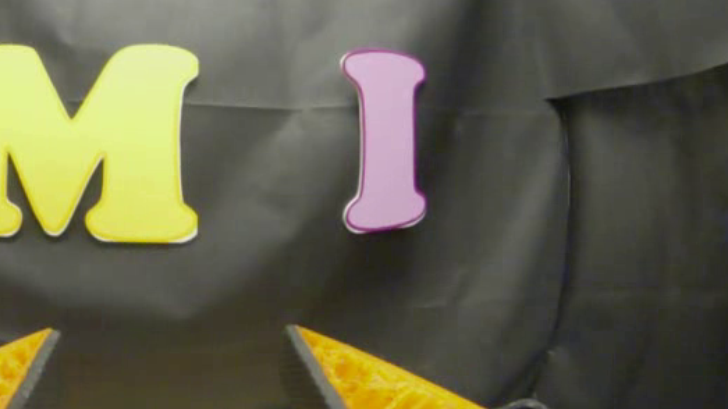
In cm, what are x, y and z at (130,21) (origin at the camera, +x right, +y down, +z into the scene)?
(-32.5, -30.8, 53.8)

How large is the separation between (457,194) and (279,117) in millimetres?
332

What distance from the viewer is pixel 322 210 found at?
63.9 centimetres

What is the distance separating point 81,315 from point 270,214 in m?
0.303

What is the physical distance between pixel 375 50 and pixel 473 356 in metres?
0.611

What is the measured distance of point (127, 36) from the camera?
535 millimetres

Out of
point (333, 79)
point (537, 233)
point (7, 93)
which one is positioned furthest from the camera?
point (537, 233)

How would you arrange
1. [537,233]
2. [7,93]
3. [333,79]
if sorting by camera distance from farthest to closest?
[537,233]
[333,79]
[7,93]

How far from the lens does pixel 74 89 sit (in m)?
0.496

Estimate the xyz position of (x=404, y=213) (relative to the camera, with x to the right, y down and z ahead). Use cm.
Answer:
(6.4, 1.6, 69.8)

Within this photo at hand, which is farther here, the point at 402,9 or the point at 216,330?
the point at 402,9

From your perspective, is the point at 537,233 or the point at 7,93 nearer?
the point at 7,93

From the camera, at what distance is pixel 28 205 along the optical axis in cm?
46.2

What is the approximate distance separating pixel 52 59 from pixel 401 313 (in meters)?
0.699

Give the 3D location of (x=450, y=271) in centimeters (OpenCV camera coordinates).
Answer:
(15.3, 12.7, 75.1)

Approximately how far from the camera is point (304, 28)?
0.661 meters

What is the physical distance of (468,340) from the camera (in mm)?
761

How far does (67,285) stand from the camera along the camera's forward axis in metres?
0.481

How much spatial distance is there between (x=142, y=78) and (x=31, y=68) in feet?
0.551

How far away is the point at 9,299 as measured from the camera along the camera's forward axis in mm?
447

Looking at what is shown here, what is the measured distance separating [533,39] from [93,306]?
37.09 inches

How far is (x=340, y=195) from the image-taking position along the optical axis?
2.138ft
